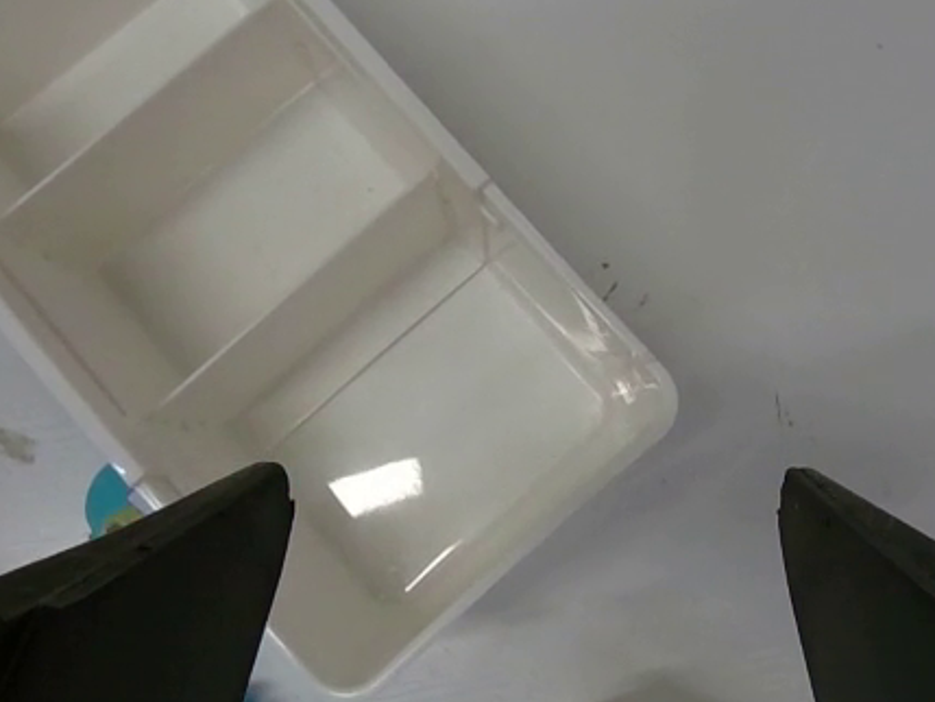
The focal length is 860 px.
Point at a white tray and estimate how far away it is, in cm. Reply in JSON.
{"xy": [212, 219], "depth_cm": 35.9}
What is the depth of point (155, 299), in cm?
35.4
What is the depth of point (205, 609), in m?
0.12
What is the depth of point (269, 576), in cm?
14.1
